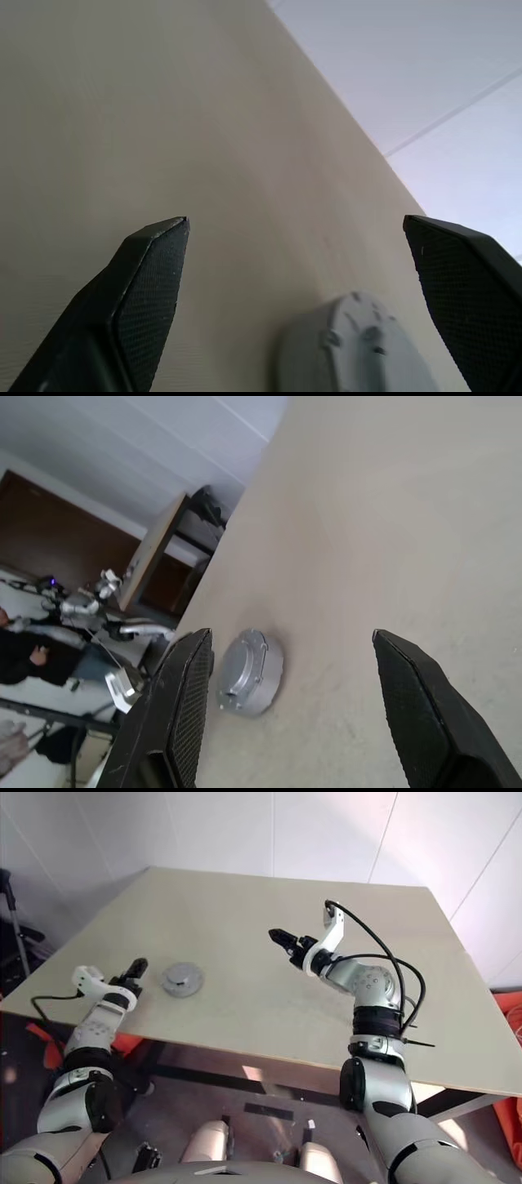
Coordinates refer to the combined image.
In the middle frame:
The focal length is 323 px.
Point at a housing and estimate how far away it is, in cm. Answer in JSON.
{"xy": [248, 672], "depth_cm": 31.1}
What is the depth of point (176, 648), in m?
0.089
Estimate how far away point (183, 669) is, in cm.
8.0
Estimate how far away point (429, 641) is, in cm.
20.7
